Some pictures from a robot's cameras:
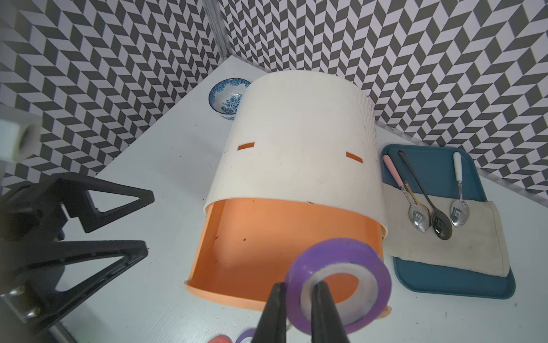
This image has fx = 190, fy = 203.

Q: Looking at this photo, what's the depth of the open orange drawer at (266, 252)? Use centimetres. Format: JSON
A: {"result_cm": 22.2}
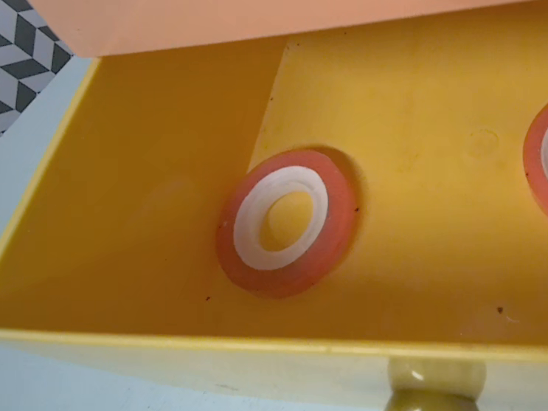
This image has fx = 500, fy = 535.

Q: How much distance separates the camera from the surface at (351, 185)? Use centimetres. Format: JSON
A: {"result_cm": 18.4}
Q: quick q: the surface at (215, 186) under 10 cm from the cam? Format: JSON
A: {"result": false}
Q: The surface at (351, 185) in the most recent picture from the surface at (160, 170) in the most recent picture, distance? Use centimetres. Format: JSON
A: {"result_cm": 6.6}
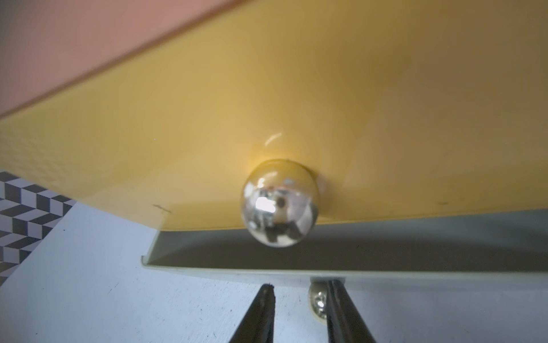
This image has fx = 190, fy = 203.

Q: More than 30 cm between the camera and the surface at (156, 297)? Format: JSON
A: {"result": false}
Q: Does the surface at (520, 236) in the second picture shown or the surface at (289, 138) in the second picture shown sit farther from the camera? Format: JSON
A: {"result": "surface at (289, 138) in the second picture shown"}
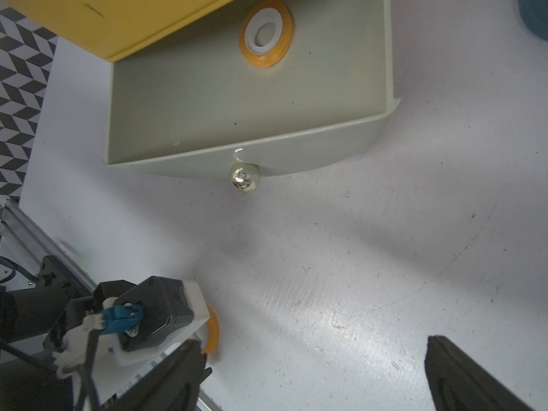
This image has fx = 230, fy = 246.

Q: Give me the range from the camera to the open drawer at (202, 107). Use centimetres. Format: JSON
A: {"result_cm": 25.0}
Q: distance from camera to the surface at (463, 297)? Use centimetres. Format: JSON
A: {"result_cm": 15.2}
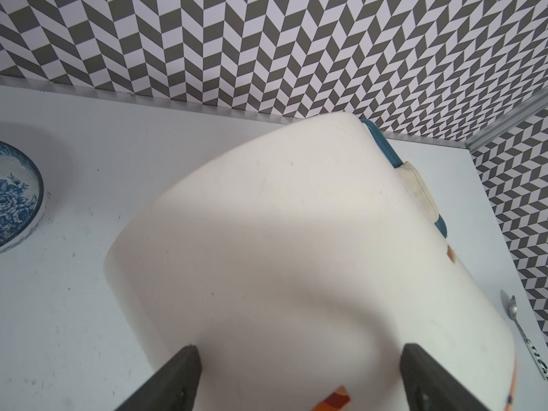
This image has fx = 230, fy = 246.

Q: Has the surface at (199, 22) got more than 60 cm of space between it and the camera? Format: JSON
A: {"result": false}
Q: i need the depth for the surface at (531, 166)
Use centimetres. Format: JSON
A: {"result_cm": 55.4}
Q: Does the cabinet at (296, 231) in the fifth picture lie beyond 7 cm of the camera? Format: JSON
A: {"result": true}
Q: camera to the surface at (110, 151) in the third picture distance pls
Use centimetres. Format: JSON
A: {"result_cm": 5.6}
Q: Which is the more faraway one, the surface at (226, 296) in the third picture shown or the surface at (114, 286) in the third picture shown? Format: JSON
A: {"result": "surface at (114, 286) in the third picture shown"}
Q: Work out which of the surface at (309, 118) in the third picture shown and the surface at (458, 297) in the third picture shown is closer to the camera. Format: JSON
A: {"result": "surface at (309, 118) in the third picture shown"}
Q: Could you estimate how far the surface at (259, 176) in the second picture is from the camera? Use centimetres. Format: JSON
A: {"result_cm": 20.2}
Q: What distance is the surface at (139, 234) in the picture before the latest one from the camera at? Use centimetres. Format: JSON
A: {"result_cm": 31.4}
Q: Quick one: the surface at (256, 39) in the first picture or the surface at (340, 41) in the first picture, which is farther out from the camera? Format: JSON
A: {"result": "surface at (256, 39) in the first picture"}
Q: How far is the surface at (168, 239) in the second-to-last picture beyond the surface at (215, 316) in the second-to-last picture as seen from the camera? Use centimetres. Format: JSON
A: {"result_cm": 4.3}
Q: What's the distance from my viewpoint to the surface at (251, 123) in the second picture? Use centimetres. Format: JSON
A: {"result_cm": 21.2}
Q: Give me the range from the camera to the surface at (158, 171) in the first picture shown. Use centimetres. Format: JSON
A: {"result_cm": 46.5}
